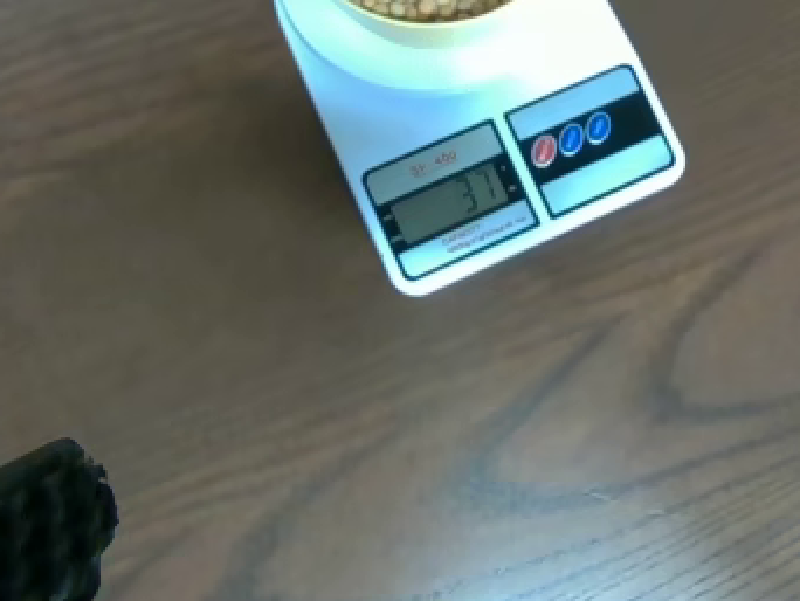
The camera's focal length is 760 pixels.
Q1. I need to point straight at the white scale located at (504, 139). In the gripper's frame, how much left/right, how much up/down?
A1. 1.3 centimetres to the right, 4.7 centimetres down.

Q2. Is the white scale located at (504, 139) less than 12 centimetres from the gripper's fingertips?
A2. No.

